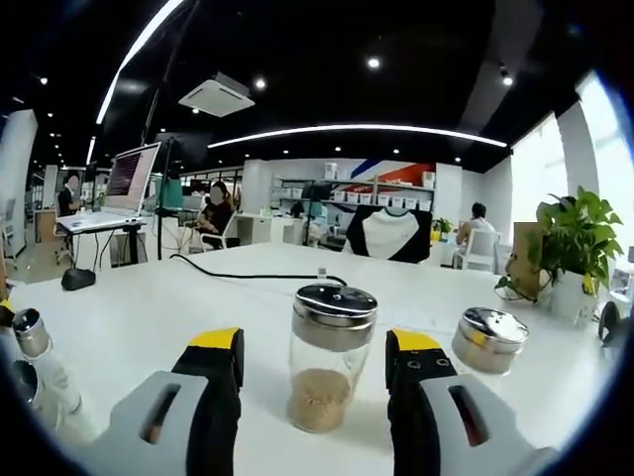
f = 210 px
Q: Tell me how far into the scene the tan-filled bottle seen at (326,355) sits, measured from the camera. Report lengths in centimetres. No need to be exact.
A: 11 cm
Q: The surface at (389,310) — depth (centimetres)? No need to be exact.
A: 38 cm
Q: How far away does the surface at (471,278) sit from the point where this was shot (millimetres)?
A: 657 mm
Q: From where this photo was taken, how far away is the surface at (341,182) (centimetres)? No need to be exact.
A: 507 cm
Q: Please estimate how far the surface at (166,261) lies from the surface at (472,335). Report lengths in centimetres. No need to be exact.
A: 67 cm
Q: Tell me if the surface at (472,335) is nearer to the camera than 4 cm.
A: no
